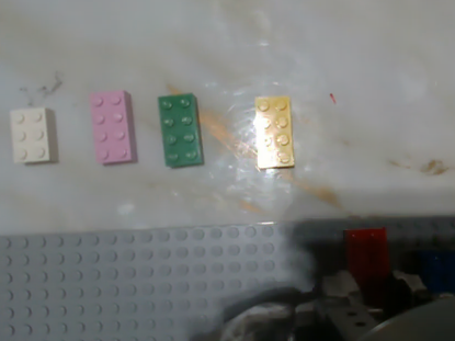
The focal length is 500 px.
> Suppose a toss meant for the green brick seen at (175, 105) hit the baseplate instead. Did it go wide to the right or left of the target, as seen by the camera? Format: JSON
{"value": "left"}
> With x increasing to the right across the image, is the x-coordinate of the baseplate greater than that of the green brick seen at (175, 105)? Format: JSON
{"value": "no"}
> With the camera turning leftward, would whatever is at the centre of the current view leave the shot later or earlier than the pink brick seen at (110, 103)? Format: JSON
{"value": "earlier"}
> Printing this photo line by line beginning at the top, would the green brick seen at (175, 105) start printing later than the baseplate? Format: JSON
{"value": "no"}
